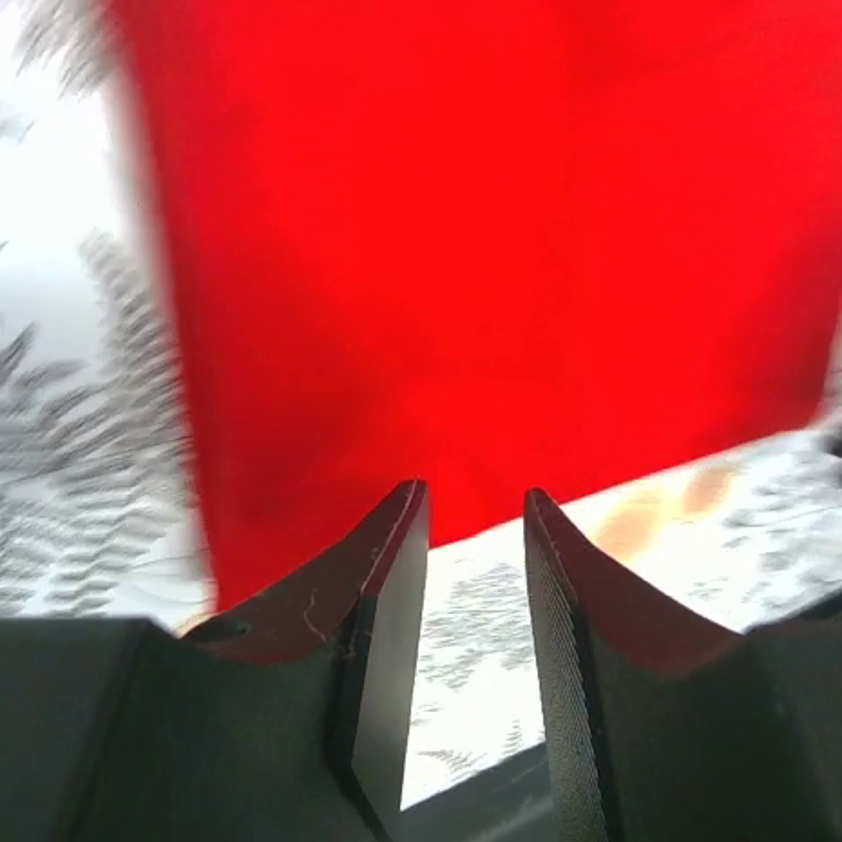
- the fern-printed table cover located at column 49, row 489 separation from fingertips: 3.4 inches
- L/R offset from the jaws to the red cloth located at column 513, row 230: Right: 0.4 inches
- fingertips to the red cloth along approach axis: 2.4 inches
